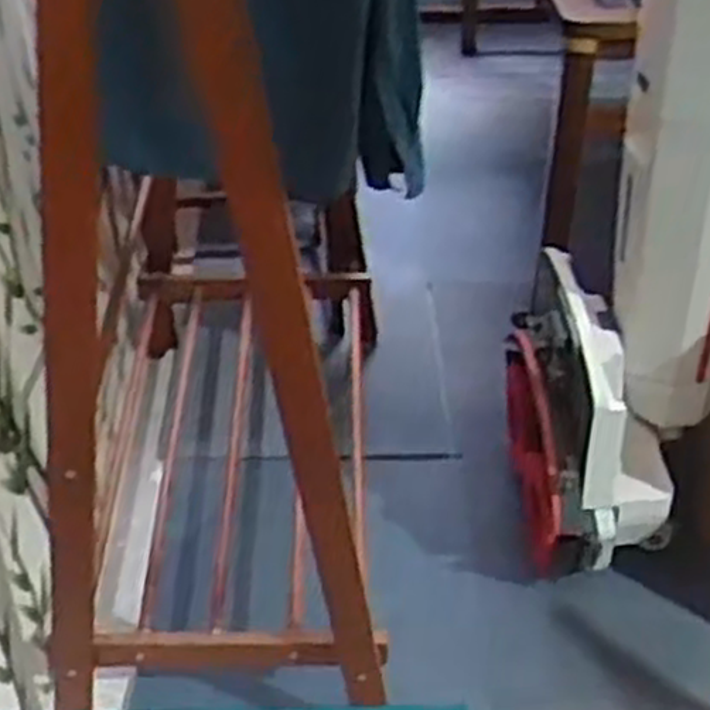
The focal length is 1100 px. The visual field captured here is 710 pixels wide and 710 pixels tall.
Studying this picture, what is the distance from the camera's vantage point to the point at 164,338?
2.175 metres

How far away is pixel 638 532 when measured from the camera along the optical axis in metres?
1.671

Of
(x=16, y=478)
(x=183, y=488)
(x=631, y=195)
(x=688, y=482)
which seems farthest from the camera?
(x=183, y=488)

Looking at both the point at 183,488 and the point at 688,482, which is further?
the point at 183,488

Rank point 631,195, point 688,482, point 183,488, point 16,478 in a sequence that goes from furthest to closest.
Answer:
point 183,488 > point 688,482 > point 631,195 > point 16,478

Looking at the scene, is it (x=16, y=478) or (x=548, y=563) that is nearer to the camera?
(x=16, y=478)

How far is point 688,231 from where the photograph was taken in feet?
4.830

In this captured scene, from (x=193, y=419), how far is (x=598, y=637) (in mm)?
898

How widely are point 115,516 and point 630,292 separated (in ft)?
2.944

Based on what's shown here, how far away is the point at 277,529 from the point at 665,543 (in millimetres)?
641

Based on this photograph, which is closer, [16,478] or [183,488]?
[16,478]

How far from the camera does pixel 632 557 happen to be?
1764 mm

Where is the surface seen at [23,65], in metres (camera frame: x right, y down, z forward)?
(-0.438, -0.381, 1.429)

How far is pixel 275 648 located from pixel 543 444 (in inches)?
21.13

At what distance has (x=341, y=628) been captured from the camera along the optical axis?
1.327 metres

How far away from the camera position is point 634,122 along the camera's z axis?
1.445 metres

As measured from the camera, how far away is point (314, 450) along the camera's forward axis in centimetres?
115.7

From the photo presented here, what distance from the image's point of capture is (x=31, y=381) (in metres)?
1.421

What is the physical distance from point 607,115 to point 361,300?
0.568 m

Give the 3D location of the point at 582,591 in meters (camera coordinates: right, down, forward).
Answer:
(0.364, 0.378, 1.778)

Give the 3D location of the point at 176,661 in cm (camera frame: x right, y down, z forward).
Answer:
(-23.2, 39.7, 145.8)

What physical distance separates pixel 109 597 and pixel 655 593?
0.855 meters

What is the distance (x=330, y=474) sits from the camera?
3.905ft
